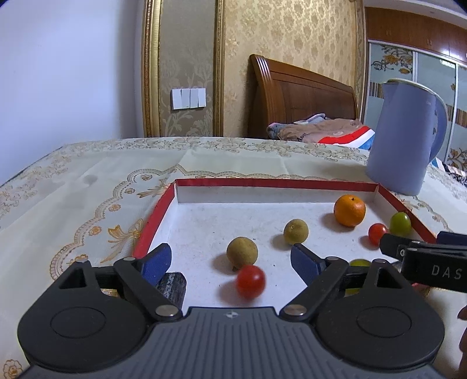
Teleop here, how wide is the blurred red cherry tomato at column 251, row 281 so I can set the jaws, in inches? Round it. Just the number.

1

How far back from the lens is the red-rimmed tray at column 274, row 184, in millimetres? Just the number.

288

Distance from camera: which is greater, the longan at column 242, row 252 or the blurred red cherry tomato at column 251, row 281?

longan

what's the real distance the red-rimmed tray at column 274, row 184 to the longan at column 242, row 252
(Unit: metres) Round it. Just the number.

0.13

